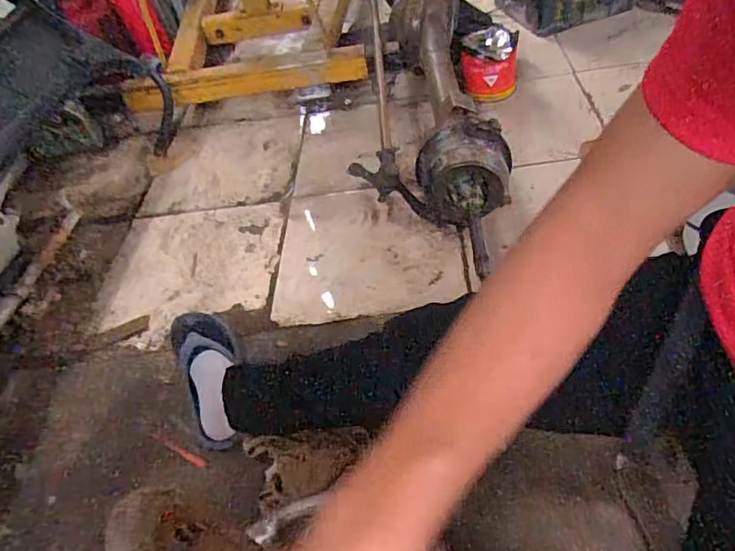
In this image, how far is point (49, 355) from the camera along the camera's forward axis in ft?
3.59

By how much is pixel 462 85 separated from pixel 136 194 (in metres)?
0.91

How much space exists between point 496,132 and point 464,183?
11.7 centimetres

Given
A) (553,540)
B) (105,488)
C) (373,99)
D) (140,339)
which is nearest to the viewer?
(553,540)

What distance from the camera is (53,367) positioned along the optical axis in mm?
1080

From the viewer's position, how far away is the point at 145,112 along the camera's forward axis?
60.39 inches

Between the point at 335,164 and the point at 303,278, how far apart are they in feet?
1.34

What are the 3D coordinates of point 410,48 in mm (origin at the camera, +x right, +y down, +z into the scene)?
(127, -654, 1473)

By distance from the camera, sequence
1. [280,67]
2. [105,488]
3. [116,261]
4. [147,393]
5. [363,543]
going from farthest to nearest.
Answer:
1. [280,67]
2. [116,261]
3. [147,393]
4. [105,488]
5. [363,543]

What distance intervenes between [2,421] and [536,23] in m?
1.82

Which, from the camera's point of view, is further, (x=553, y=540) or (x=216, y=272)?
(x=216, y=272)

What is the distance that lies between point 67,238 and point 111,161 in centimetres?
34.9

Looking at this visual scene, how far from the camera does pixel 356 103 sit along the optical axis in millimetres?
1615

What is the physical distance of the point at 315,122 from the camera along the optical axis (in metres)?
1.65

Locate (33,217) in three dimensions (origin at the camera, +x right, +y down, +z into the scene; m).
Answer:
(-0.796, -0.143, 1.357)

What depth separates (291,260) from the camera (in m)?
1.20

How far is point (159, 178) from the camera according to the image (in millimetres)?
1483

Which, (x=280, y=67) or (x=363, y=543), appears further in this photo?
(x=280, y=67)

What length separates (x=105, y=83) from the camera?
1.41 metres

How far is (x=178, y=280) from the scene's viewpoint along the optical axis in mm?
1216

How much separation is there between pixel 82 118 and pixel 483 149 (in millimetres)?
1127

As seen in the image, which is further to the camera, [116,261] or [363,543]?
[116,261]

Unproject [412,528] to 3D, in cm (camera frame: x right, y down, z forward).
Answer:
(2.2, 11.6, 24.8)
